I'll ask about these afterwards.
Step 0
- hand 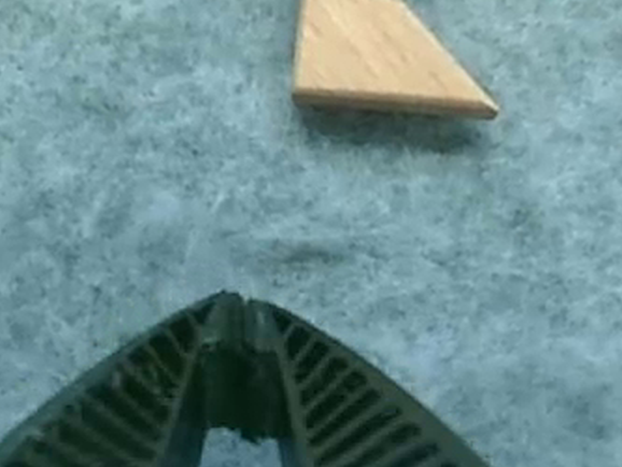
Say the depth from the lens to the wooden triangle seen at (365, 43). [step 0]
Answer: 14.2 cm.
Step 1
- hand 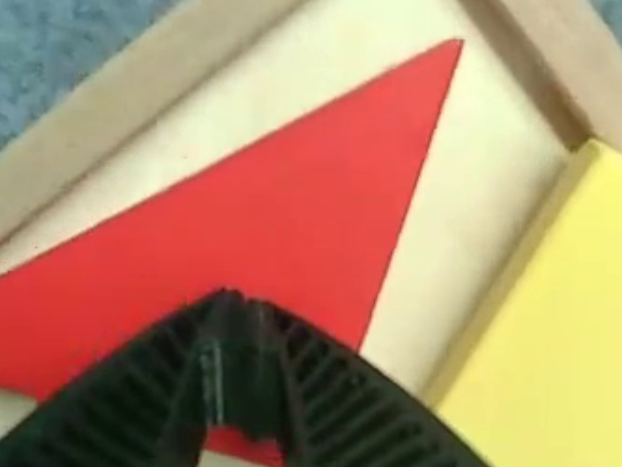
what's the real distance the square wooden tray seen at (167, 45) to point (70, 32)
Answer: 1.8 cm.
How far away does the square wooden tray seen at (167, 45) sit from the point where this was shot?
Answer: 11.5 cm.
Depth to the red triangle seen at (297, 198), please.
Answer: 12.5 cm.
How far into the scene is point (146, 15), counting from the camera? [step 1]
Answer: 12.3 cm.
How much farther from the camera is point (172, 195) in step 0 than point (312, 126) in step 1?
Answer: 2.6 cm.
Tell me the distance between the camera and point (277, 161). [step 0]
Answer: 14.9 cm.
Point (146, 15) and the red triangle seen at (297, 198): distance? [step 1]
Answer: 3.5 cm.
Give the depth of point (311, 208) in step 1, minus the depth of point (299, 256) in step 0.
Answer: -2.2 cm.
